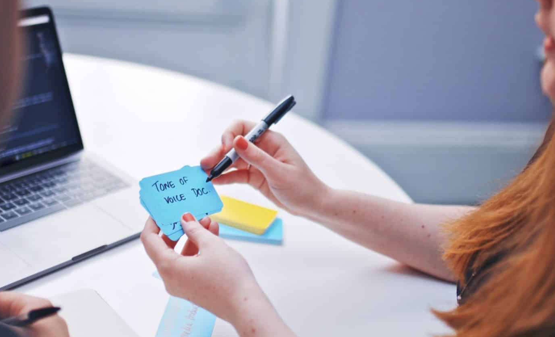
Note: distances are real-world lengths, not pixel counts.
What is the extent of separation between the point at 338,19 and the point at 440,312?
5.16ft

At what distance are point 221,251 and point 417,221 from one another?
1.18 ft

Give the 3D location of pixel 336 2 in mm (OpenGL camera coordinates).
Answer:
(205, 583, -2114)

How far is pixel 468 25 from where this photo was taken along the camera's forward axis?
2263mm

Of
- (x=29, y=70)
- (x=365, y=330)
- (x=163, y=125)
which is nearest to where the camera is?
(x=365, y=330)

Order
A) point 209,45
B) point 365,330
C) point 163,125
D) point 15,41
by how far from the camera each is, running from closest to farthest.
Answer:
point 15,41, point 365,330, point 163,125, point 209,45

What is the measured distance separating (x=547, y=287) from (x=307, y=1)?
160cm

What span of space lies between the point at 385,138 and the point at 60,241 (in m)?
1.76

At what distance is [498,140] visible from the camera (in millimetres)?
2525

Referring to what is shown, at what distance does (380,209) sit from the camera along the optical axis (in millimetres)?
956

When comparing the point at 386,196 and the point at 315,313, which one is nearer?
the point at 315,313

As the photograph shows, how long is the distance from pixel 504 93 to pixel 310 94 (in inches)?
31.6

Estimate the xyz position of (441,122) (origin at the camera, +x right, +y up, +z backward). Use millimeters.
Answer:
(657, 185, -2446)

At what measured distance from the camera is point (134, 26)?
6.93ft

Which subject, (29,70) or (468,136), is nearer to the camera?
(29,70)

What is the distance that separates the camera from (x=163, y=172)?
1050mm

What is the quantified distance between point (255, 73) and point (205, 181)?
1.45 metres

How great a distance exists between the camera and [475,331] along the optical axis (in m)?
0.67

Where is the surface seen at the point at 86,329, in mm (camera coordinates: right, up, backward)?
(-225, -190, -700)

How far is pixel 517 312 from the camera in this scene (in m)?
0.65

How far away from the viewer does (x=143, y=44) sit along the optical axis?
84.8 inches

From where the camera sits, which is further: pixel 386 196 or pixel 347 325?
pixel 386 196

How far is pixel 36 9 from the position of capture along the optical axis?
1002 millimetres
